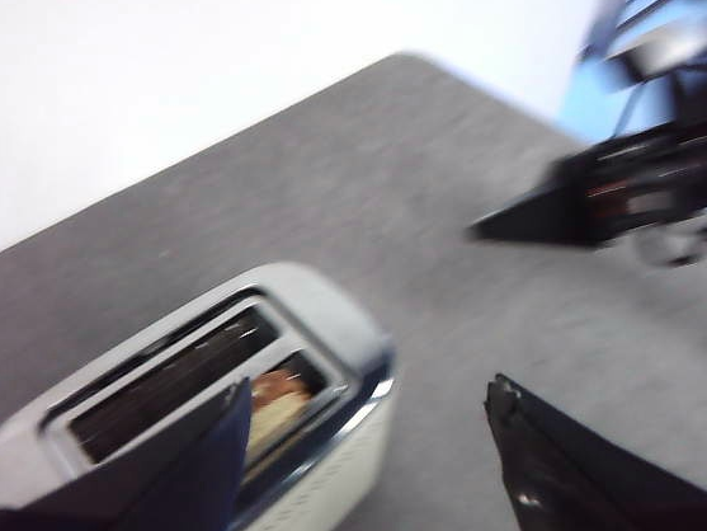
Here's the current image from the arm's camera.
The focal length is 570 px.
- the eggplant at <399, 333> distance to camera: not visible
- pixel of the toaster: <324, 343>
